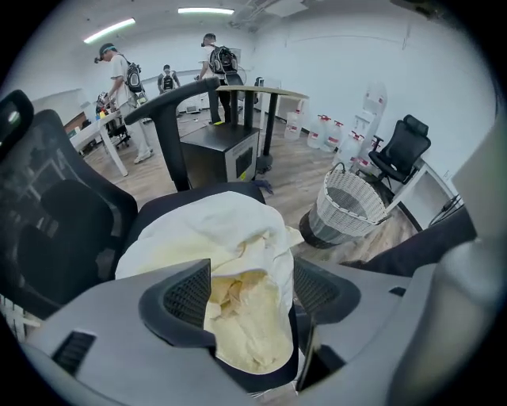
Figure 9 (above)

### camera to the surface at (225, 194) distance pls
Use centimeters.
34.1

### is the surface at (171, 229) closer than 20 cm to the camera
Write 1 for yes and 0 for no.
0

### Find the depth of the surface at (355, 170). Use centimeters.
164.1

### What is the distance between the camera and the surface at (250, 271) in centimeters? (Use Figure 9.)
20.3

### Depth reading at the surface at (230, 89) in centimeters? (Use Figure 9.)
61.3

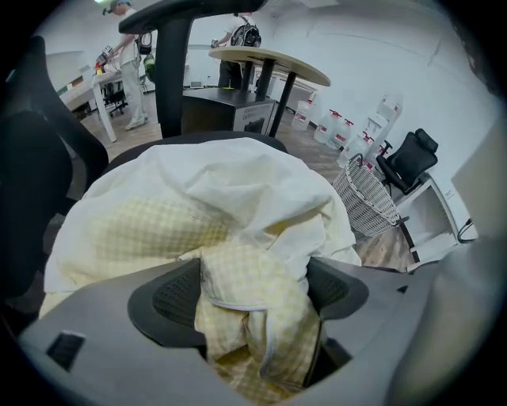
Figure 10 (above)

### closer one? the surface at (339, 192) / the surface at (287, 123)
surface at (339, 192)

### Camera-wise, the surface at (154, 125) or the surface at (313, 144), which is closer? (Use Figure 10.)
surface at (154, 125)

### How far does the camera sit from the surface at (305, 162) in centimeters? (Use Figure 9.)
167.3

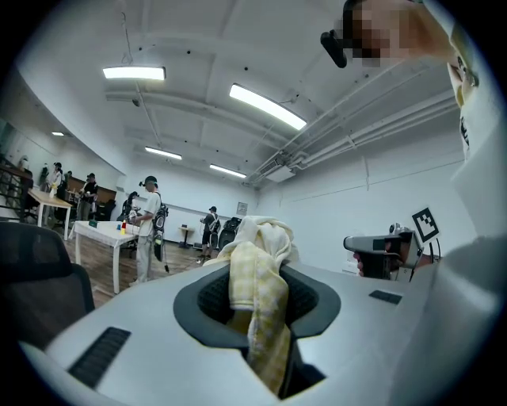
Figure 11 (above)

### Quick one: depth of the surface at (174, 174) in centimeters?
482.7

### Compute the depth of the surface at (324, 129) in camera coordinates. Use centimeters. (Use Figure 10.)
175.6

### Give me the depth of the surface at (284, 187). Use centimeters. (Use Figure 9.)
126.9

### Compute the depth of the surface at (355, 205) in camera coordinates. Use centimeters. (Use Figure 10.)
41.1

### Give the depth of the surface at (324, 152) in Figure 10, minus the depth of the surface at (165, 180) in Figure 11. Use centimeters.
-290.7

